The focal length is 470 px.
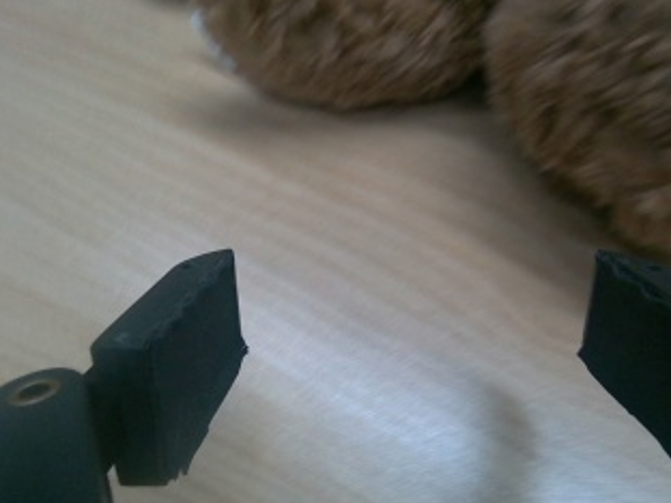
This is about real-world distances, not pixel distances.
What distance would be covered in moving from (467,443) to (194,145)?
13.8 cm

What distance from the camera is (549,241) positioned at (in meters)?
0.151

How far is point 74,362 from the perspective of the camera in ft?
0.427

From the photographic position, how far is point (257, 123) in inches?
7.30

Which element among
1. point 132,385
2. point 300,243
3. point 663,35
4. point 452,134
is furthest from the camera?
point 452,134

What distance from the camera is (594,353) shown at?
0.282 ft

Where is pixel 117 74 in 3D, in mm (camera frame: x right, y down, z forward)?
(-92, -75, 204)

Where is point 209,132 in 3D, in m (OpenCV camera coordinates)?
(-0.048, -0.046, 0.183)

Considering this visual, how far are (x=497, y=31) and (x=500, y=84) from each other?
0.65 inches

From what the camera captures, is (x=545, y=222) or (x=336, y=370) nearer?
(x=336, y=370)

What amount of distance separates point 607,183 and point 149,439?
12.7 centimetres

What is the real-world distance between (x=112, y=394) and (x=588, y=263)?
0.457 feet

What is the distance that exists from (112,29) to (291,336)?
0.181m

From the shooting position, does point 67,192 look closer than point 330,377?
No

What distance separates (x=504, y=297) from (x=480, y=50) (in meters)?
0.099

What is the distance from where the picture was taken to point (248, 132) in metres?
0.183

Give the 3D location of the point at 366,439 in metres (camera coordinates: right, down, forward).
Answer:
(0.008, 0.047, 0.116)

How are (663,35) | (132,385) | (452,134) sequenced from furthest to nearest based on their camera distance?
1. (452,134)
2. (663,35)
3. (132,385)

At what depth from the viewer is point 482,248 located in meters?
0.150

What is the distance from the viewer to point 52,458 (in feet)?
0.169

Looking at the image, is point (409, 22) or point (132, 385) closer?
point (132, 385)

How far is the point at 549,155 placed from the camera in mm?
138

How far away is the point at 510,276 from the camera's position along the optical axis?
0.144 meters
